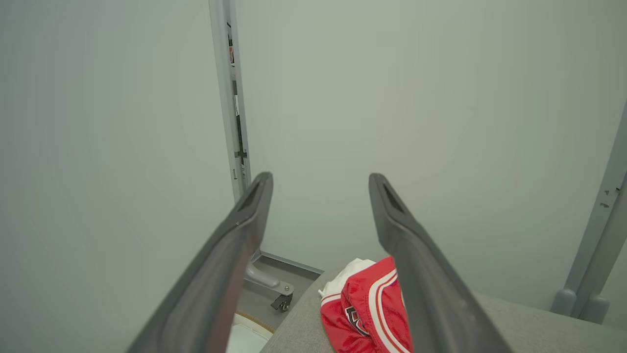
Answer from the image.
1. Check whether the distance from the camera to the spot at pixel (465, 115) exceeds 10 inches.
yes
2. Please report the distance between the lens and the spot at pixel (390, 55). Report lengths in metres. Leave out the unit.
0.584
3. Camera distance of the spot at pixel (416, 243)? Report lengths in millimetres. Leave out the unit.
72
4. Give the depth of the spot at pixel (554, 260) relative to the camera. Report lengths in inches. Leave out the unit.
21.6
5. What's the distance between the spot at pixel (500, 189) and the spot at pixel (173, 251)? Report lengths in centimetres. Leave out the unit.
83.8
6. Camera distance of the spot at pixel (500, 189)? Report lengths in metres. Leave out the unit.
0.562
